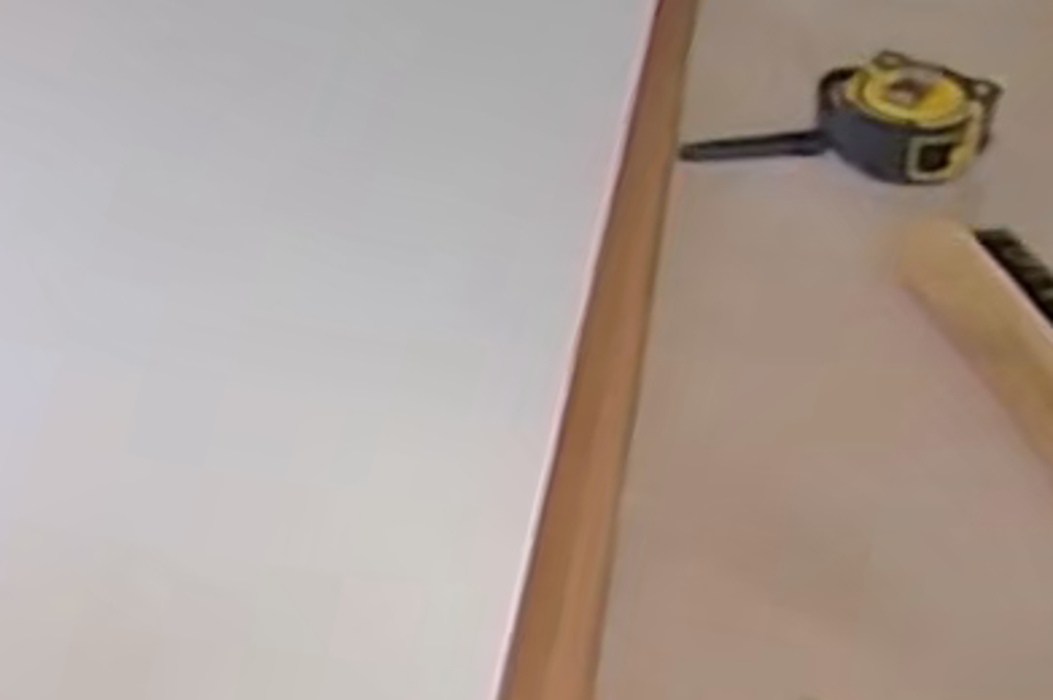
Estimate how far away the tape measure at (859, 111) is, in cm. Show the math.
Edge pixels: (682, 144), (961, 175)
Real size ≈ 14.1 cm
Size in the image = √((961 - 682)² + (175 - 144)²) = 281 px
Focal length ≈ 1620 px
Distance = focal length · real size / size in the image = 1620 · 14.1 / 281 = 81.3 cm
